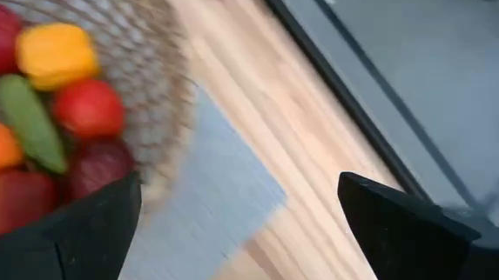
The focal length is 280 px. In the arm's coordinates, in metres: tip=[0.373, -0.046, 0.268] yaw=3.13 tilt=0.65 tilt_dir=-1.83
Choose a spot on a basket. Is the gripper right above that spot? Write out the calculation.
Basket: at (117, 5)
Spot straight below the gripper: (187, 201)
Gap right in the picture ≈ -0.095 m
Gap up in the picture ≈ 0.212 m
Picture right, in the arm's axes = (cos(yaw), sin(yaw)) = (cos(3.13), sin(3.13)) = (-1.000, 0.012)
Picture up, in the arm's axes = (-sin(yaw), cos(yaw)) = (-0.012, -1.000)
Move = gap right × picture right + gap up × picture up = -0.095 × (-1.000, 0.012) + 0.212 × (-0.012, -1.000) = (0.092, -0.213) m
Goal = tip + move = (0.373, -0.046) + (0.092, -0.213) = (0.465, -0.259) m
Distance to move = √(0.092² + (-0.213)²) = 0.232 m
Lined up (within 0.02 m)? 0.232 ≥ 0.02, so no
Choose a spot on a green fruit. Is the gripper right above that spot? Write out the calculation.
Green fruit: at (30, 122)
Spot straight below the gripper: (187, 201)
Gap right in the picture ≈ -0.176 m
Gap up in the picture ≈ 0.078 m
Picture right, in the arm's axes = (cos(yaw), sin(yaw)) = (cos(3.13), sin(3.13)) = (-1.000, 0.012)
Picture up, in the arm's axes = (-sin(yaw), cos(yaw)) = (-0.012, -1.000)
Move = gap right × picture right + gap up × picture up = -0.176 × (-1.000, 0.012) + 0.078 × (-0.012, -1.000) = (0.175, -0.080) m
Goal = tip + move = (0.373, -0.046) + (0.175, -0.080) = (0.548, -0.126) m
Distance to move = √(0.175² + (-0.080)²) = 0.192 m
Lined up (within 0.02 m)? 0.192 ≥ 0.02, so no
